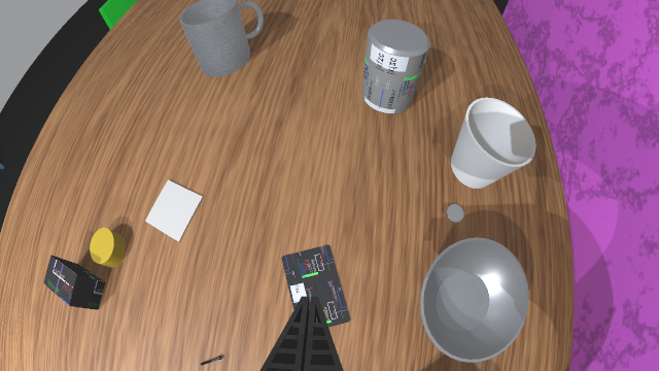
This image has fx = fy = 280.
From where the picture was taken, the spot at pixel (206, 161) is about 34.8 cm away.
From where the picture was taken, the cup at (495, 138) is about 31.8 cm away.
The 3D distance between the card at (316, 281) and the coin at (455, 212) comes to 17.9 cm.
The z-distance from the camera to the bowl at (474, 300) is 26.8 cm.
For the can at (393, 65) versus the spot at pixel (482, 9), closer to the camera is the can at (393, 65).
Seen from the camera, the cylinder at (107, 247) lies at a depth of 27.3 cm.
In this image, the depth of the box at (73, 283) is roughly 22.2 cm.
The scene depth at the tile at (174, 210) is 31.7 cm.
